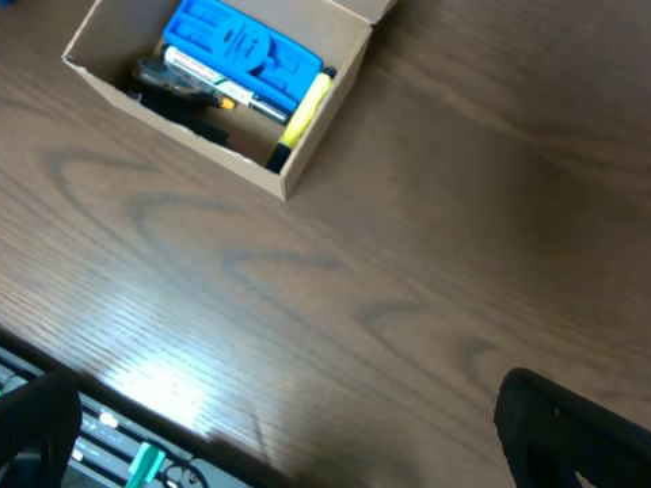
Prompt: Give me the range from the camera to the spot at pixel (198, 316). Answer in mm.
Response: 398

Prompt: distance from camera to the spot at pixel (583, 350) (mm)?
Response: 423

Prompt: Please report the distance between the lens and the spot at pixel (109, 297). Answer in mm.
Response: 393

